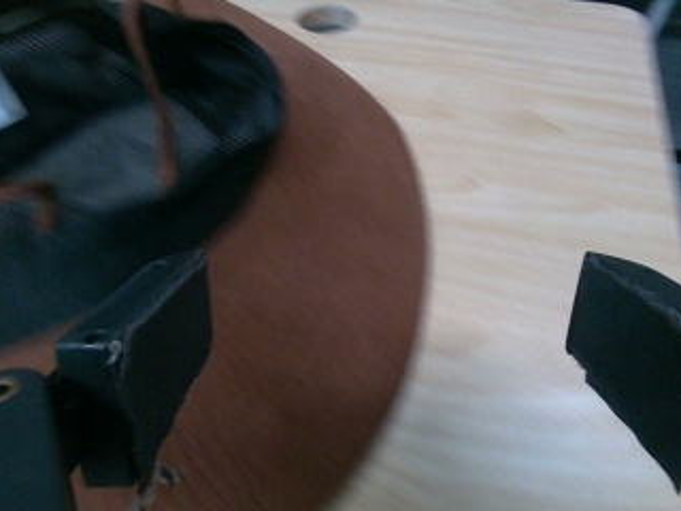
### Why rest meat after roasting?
Resting lets the juices settle back through the meat so fewer run out when it's cut.

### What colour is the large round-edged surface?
Reddish brown

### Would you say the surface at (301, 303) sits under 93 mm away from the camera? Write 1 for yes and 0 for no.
0

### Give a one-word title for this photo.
Tabletop

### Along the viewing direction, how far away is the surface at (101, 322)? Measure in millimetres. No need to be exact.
69

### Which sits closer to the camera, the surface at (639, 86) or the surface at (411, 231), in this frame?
surface at (411, 231)

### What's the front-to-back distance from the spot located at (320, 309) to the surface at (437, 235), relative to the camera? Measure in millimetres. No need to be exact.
33

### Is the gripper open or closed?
The gripper is open, with a wide gap between its jaws.

